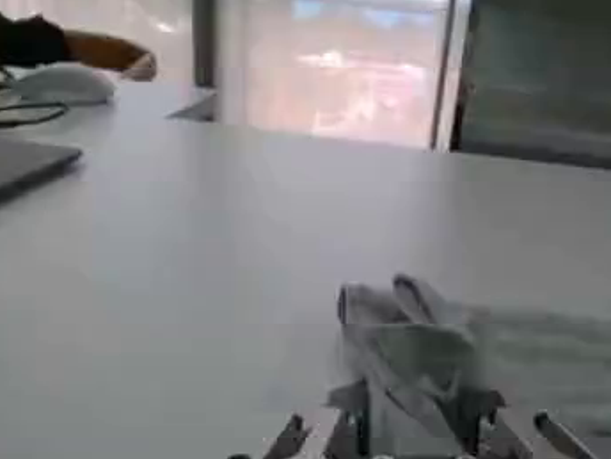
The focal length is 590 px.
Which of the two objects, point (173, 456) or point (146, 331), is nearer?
point (173, 456)

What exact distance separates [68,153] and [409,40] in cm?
137.7

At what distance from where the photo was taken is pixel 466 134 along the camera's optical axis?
3.706ft

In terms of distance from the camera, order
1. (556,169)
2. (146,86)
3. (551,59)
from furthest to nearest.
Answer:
(551,59)
(146,86)
(556,169)

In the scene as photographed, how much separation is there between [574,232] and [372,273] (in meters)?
0.18

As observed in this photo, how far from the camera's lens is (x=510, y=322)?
272 mm

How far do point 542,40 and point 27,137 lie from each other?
4.074 ft

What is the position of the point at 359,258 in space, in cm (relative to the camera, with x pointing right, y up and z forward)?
(3.3, -1.8, 35.0)

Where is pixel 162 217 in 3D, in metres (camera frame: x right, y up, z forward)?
(-0.090, 0.007, 0.393)

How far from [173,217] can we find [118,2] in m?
1.64

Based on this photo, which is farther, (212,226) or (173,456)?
(212,226)

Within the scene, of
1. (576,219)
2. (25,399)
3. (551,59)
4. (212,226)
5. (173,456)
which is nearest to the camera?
(173,456)

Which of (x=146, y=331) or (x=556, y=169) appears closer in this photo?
(x=146, y=331)

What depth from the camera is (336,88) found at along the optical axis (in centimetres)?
176.2

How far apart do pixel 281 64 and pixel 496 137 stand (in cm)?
85.5

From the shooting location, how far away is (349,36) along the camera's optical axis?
67.31 inches

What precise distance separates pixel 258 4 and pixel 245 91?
0.25 metres

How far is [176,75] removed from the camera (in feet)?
6.11

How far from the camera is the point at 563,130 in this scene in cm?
111.6

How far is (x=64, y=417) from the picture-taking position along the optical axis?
211mm

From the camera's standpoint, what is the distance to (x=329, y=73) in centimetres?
175.5

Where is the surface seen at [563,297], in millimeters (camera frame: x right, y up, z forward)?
(145, -38, 312)

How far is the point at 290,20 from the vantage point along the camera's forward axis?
173.7cm
